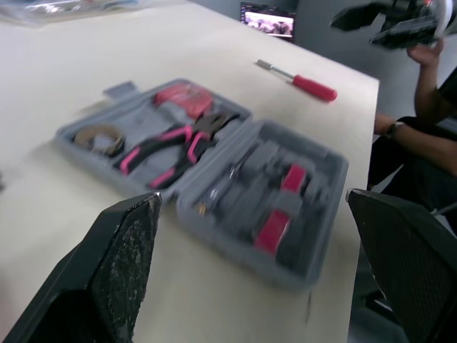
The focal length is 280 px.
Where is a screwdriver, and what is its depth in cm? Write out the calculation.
Position in the image: (310, 86)
Endpoints: (256, 62), (336, 98)
Apparent size = √((336 - 256)² + (98 - 62)²) = 88 px
Actual size ≈ 16.8 cm
Depth = focal length × actual size / apparent size = 280 × 16.8 / 88 = 53.5 cm
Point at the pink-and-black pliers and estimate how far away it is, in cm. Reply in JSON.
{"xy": [196, 137], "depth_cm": 28.1}
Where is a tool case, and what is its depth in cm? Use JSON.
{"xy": [264, 179], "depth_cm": 27.3}
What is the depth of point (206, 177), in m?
0.242
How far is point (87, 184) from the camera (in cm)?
21.7
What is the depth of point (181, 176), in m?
0.235
